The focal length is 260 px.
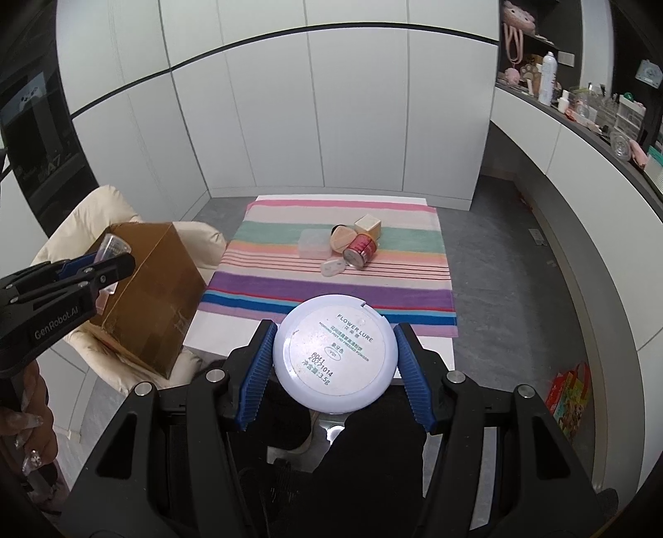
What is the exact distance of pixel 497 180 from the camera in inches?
65.82

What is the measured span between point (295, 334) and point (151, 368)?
51.2 cm

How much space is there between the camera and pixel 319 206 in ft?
2.449

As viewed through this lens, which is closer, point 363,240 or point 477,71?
point 363,240

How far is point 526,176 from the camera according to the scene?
4.811ft

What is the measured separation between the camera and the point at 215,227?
58.47 inches

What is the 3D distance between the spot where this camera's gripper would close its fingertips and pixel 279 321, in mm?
388

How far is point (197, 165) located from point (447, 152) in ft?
5.270

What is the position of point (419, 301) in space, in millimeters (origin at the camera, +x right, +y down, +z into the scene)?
(177, 82, 499)

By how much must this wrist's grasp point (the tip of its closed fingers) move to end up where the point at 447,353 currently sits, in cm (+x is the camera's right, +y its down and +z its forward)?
(21.1, 13.4, 28.8)

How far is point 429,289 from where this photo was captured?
1.696 ft

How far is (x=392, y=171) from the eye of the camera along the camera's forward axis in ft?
4.424

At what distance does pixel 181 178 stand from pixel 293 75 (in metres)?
0.966

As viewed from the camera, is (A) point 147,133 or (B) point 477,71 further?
(A) point 147,133

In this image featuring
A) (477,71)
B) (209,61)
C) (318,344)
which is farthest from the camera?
(209,61)

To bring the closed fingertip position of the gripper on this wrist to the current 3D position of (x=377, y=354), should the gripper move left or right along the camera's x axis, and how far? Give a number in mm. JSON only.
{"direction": "right", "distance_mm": 18}

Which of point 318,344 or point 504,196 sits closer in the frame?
point 318,344

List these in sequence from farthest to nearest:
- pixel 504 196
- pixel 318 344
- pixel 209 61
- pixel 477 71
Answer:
1. pixel 504 196
2. pixel 209 61
3. pixel 477 71
4. pixel 318 344

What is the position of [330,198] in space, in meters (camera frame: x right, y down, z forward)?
(-0.007, -0.196, 0.773)

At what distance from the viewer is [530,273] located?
3.432 feet

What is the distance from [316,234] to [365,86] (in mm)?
899

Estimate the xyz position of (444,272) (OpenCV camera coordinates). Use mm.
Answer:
(255, 25, 546)

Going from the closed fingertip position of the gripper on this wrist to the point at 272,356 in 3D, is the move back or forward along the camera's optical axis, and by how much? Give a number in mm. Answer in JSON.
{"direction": "back", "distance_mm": 21}

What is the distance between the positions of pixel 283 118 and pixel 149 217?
0.952 metres

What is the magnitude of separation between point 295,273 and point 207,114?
1331mm

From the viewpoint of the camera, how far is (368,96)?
1056 mm

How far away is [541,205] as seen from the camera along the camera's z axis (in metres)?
1.277
